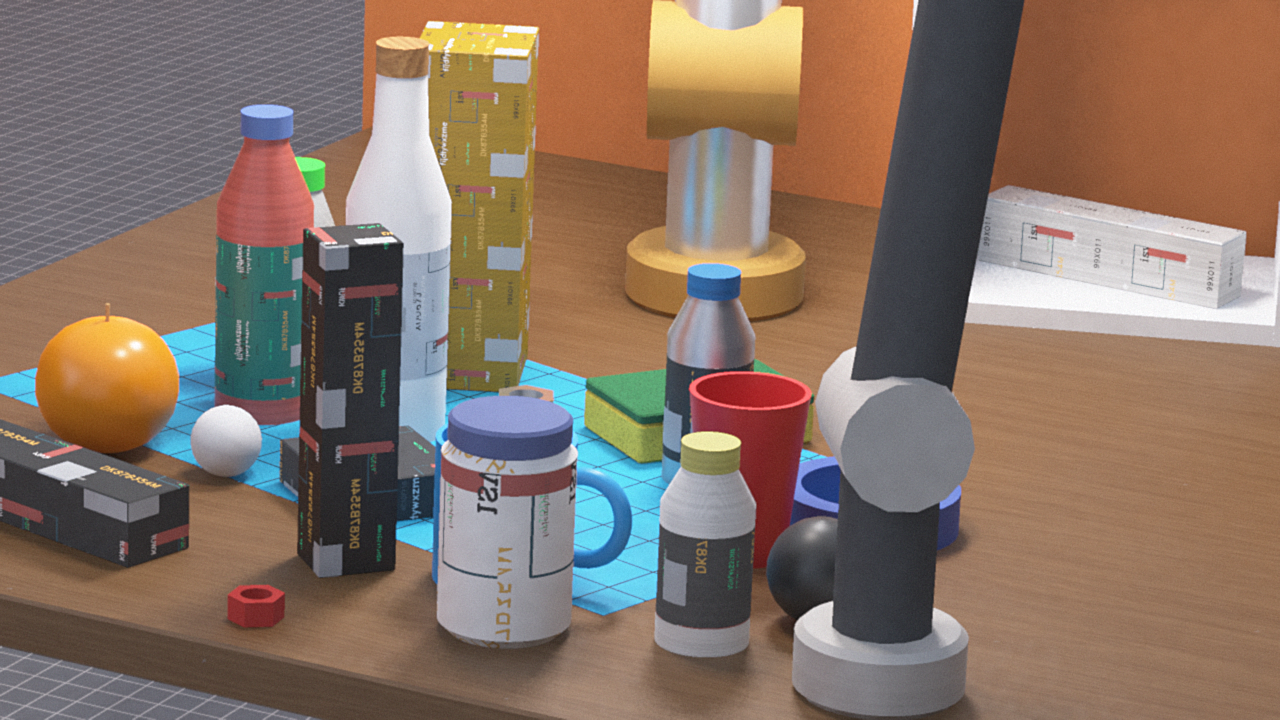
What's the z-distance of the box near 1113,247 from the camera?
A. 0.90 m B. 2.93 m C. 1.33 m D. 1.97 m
B

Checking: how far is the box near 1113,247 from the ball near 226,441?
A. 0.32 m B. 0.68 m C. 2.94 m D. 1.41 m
B

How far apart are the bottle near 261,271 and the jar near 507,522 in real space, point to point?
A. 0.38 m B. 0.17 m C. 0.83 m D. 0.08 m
A

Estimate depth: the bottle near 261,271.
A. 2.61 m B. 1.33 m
A

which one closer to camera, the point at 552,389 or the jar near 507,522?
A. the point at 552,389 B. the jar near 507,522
B

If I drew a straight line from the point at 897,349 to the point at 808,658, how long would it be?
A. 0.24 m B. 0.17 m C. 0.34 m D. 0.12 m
B

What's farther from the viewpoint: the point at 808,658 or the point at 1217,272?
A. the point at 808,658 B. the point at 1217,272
B

